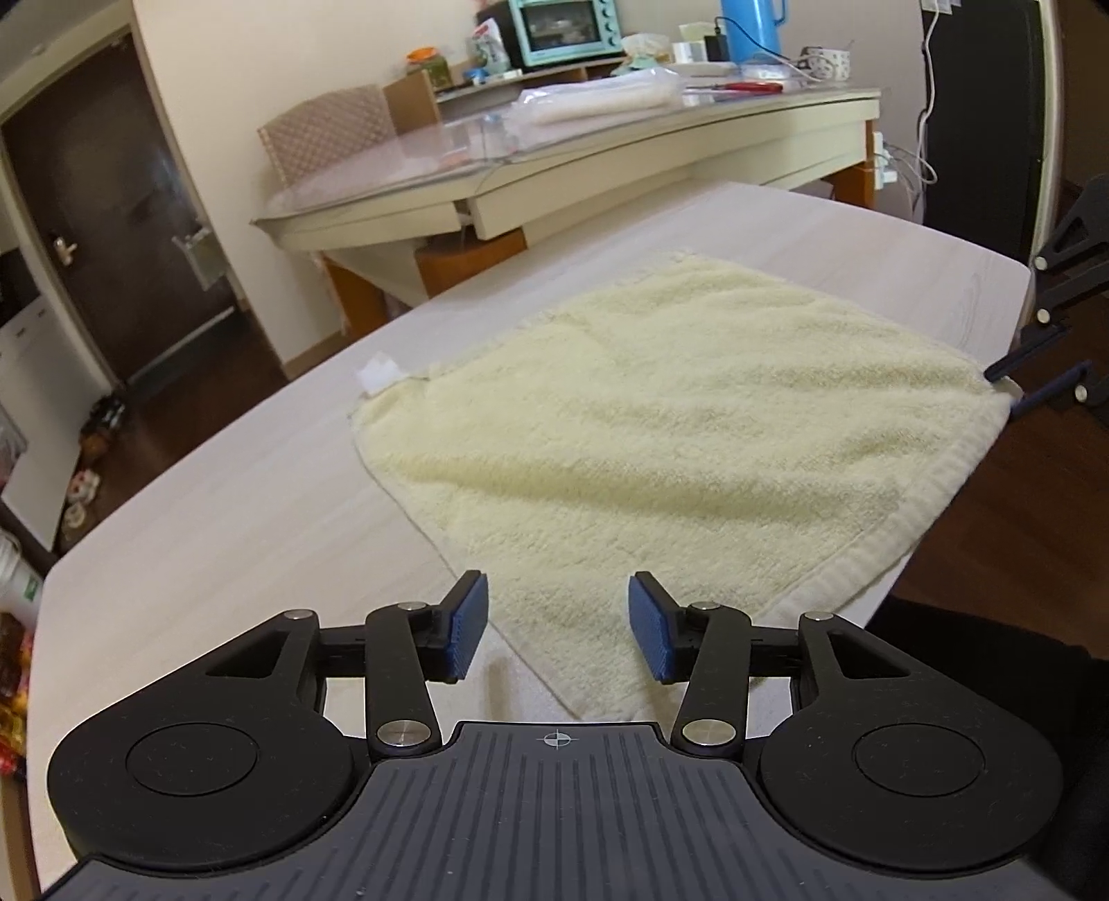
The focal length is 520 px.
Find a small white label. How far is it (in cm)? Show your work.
Position in the image: (378, 370)
Edges: (358, 385), (397, 363)
Size in pixels = sqrt((397 - 358)**2 + (385 - 363)**2) = 45 px
Physical size ~ 3.1 cm
Depth = focal length * physical size / size in pixels = 520 * 3.1 / 45 = 35.8 cm
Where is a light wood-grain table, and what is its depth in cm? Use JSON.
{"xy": [229, 526], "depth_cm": 25.9}
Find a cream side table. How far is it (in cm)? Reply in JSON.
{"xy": [624, 181], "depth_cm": 46.5}
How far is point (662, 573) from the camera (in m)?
0.185
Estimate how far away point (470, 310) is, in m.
0.380
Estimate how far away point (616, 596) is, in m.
0.183
